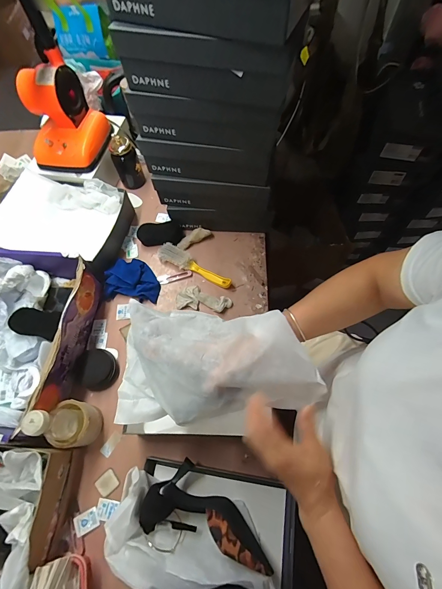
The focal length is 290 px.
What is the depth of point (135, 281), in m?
0.764
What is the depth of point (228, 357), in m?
0.404
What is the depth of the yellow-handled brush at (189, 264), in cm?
80.4
